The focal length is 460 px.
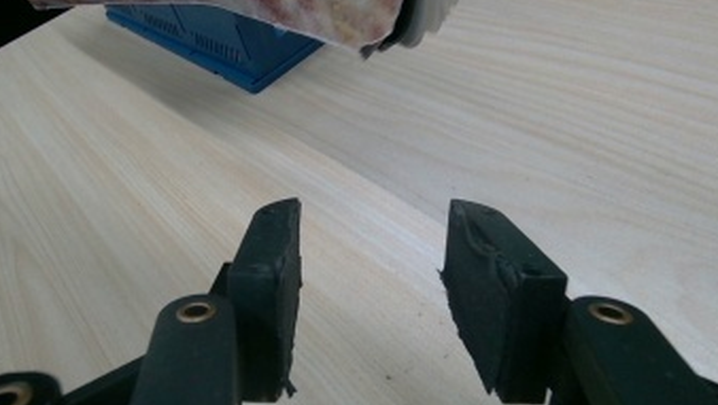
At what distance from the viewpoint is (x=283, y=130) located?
0.891 feet

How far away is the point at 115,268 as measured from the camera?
0.741 ft

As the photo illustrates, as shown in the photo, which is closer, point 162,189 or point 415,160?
point 415,160

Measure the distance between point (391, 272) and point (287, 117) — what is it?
129 mm

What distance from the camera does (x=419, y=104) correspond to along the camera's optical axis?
10.38 inches

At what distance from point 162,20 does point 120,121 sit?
3.71 inches

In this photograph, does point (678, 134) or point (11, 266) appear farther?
point (11, 266)

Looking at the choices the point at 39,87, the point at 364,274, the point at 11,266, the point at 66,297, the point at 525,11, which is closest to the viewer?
the point at 364,274

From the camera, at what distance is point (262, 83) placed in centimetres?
30.1

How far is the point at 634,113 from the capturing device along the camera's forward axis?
0.753 feet

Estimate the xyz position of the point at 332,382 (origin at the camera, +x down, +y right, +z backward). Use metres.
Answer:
(0.067, -0.010, -0.170)

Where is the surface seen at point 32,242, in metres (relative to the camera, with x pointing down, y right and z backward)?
(0.023, -0.184, -0.249)

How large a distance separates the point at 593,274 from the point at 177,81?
293 mm

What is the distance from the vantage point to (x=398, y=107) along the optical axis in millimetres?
265

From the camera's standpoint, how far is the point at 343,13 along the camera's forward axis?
0.322 feet

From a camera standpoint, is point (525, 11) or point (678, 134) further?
point (525, 11)

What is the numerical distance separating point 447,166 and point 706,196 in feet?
0.343

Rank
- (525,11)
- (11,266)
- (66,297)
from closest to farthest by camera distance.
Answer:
1. (66,297)
2. (11,266)
3. (525,11)

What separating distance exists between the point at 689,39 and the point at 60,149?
0.387 metres

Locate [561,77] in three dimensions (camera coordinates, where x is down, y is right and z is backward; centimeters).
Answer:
(-6.8, 10.9, -25.6)

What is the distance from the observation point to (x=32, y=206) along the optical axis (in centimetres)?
27.0

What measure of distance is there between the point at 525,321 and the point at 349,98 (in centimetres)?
22.5

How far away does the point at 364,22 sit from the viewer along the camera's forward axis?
3.91 inches
